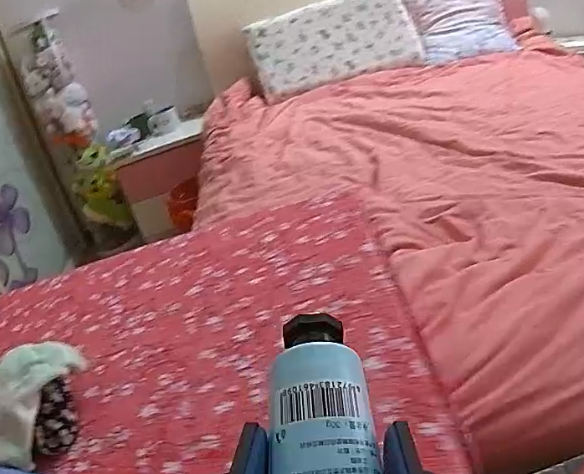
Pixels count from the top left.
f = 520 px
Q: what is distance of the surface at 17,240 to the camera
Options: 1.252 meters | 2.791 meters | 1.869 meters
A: 1.869 meters
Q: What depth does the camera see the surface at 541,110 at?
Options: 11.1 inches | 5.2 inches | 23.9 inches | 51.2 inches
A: 51.2 inches
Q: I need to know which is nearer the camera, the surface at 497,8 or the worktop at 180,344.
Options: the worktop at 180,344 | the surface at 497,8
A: the worktop at 180,344
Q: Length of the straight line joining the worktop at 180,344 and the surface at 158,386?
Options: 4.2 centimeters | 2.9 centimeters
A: 4.2 centimeters
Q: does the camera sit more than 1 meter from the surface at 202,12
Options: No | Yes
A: Yes
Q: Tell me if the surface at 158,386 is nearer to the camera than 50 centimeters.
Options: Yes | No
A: Yes
